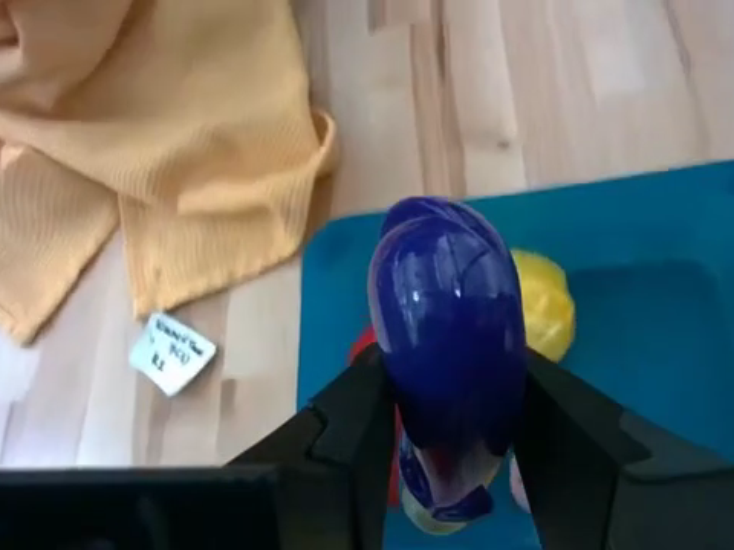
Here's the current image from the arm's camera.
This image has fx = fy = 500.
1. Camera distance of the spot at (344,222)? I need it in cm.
roughly 22.0 cm
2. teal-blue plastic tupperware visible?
yep
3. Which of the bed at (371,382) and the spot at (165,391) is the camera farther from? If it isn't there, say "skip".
skip
